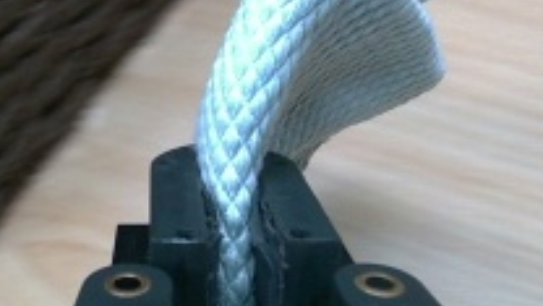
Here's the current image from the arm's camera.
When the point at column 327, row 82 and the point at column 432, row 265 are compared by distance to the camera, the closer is the point at column 327, row 82.
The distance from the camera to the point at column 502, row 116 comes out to 7.8 in.
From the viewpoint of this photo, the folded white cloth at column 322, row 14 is 3.7 in away.
